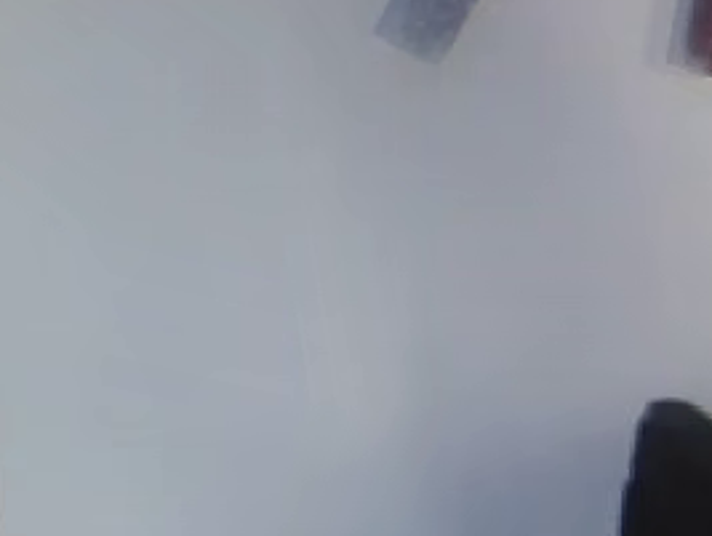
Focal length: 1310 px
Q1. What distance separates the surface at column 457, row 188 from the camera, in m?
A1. 0.338 m

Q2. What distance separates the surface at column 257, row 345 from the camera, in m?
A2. 0.328 m

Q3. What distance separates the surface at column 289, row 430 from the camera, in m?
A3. 0.334 m

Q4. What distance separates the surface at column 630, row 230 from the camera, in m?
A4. 0.354 m

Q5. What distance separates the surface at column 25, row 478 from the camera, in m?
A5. 0.316 m

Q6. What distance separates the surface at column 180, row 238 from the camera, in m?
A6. 0.319 m

